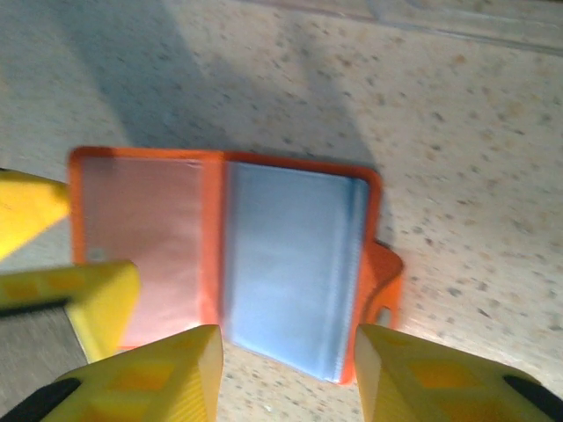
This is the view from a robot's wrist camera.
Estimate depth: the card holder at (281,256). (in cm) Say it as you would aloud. Sixteen centimetres
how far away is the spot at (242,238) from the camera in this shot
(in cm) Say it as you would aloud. Seventeen centimetres
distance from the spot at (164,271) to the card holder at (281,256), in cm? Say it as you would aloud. Six centimetres
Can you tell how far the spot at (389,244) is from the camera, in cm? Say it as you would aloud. Fourteen centimetres
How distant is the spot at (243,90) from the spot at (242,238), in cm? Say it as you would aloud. Seven centimetres
